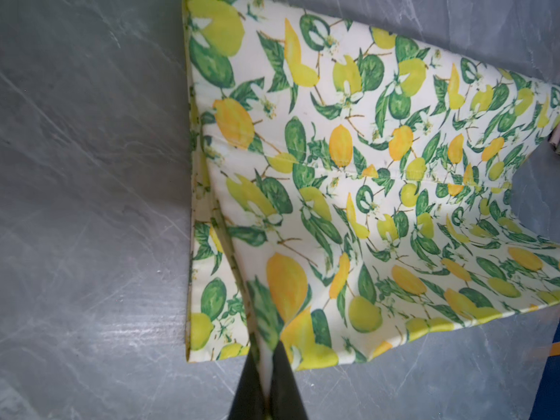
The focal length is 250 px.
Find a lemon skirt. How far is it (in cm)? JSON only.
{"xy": [364, 139], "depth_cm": 16.7}
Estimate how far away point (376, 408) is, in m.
0.260
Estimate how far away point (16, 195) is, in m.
0.114
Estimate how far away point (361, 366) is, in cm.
23.7
